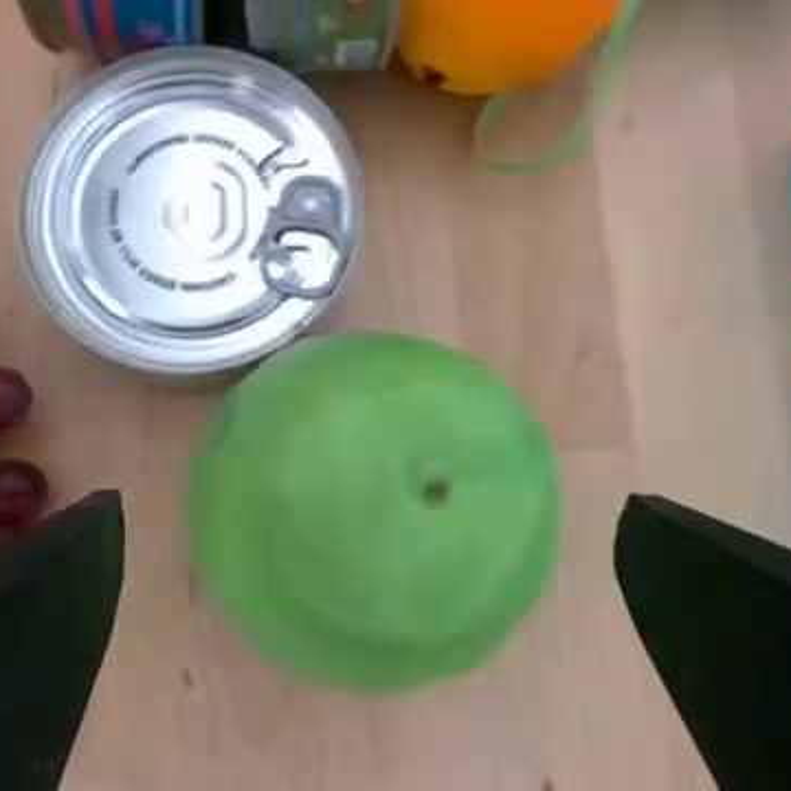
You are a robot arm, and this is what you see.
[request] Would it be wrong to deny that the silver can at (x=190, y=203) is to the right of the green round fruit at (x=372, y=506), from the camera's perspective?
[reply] no
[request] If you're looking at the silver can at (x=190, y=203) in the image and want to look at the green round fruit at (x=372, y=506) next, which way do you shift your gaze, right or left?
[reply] right
